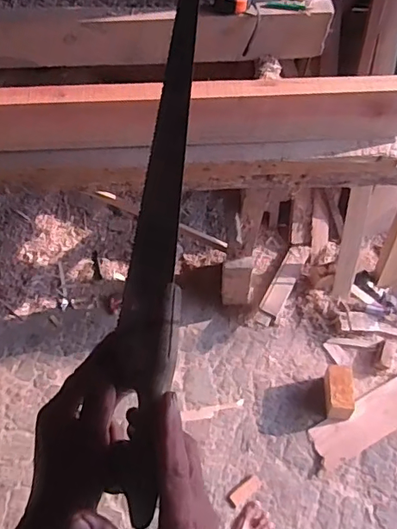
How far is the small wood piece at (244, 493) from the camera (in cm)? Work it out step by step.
Opposite edges: (228, 504), (260, 479)
Physical size ≈ 10.2 cm
Size in pixels = √((260 − 228)² + (504 − 479)²) = 41 px
Focal length ≈ 510 px
Depth = focal length × physical size / size in pixels = 510 × 10.2 / 41 = 126.9 cm
